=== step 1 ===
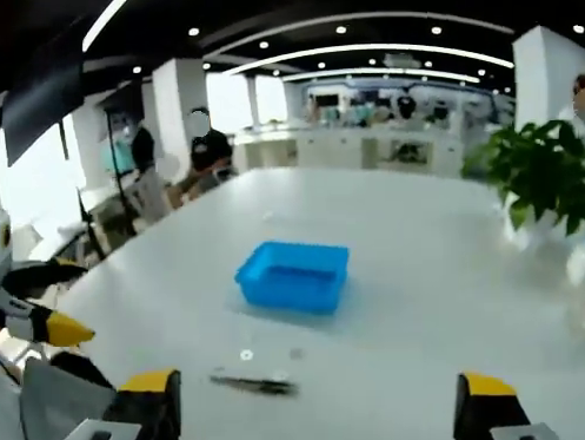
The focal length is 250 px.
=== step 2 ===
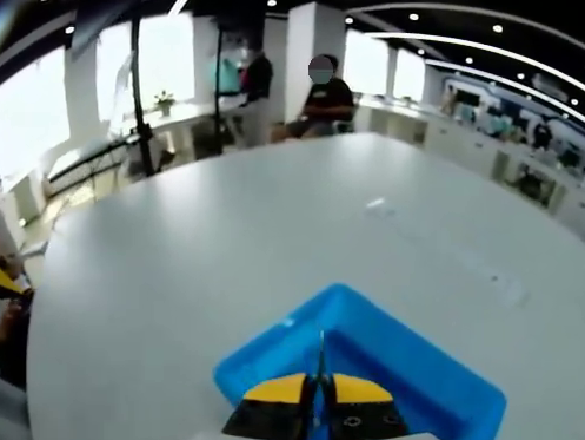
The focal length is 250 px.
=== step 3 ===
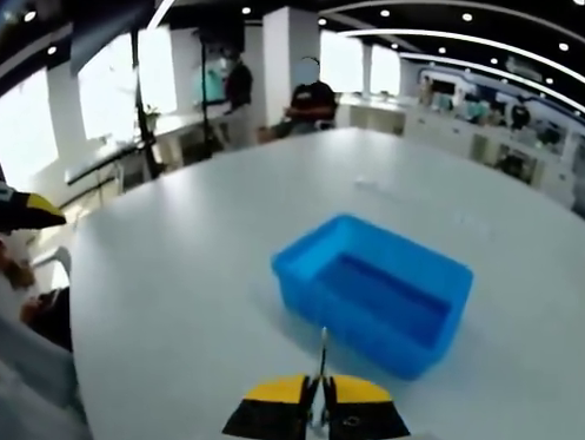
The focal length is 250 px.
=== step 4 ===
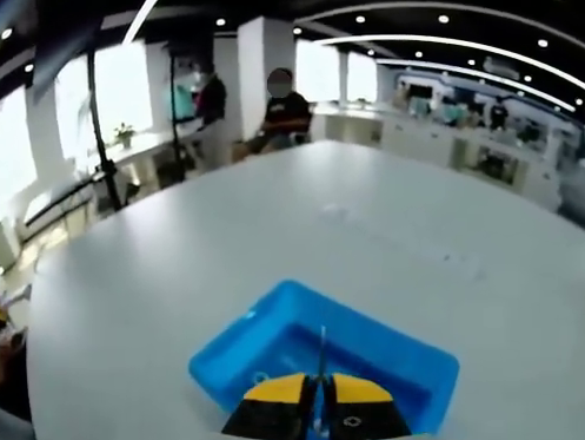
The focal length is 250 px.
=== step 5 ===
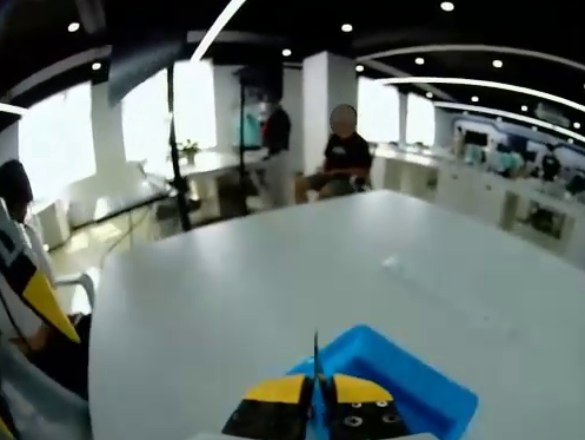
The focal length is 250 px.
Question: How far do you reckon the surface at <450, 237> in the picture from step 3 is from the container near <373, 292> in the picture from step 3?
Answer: 19.0 centimeters.

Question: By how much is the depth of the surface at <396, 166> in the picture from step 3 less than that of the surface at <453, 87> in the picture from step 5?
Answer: 335.4 centimeters.

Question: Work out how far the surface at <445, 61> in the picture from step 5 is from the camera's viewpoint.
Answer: 299.6 centimeters.

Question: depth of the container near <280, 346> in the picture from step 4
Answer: 21.7 centimeters.

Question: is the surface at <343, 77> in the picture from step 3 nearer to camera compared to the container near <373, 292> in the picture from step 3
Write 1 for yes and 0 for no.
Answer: 0

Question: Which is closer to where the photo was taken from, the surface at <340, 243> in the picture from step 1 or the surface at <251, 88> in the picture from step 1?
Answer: The surface at <340, 243> in the picture from step 1.

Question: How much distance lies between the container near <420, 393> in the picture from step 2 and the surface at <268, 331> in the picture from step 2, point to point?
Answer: 13.4 centimeters.

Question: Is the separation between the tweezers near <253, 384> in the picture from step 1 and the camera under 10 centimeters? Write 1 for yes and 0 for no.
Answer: 0

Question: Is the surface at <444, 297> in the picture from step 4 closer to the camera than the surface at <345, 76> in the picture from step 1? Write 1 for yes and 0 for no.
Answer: 1

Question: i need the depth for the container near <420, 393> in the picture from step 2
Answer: 14.4 centimeters.

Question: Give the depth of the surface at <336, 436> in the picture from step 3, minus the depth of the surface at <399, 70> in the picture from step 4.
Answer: -473.9 centimeters.

